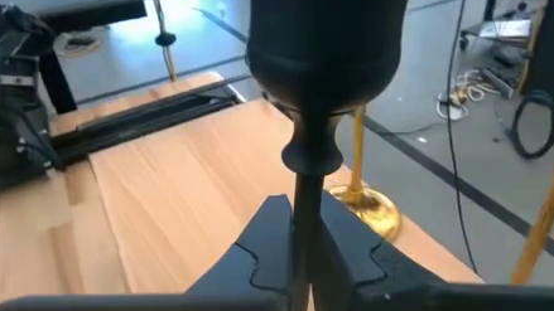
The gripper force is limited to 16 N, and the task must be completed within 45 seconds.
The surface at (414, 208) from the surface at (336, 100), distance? about 167.2 cm
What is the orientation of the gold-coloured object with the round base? The gold-coloured object is standing upright on its base.
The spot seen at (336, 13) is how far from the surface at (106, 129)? about 68.1 cm
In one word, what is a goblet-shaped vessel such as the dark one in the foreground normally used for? Drinking
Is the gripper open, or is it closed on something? Closed on a dark stem
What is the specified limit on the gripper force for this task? The gripper force is limited to 16 N.
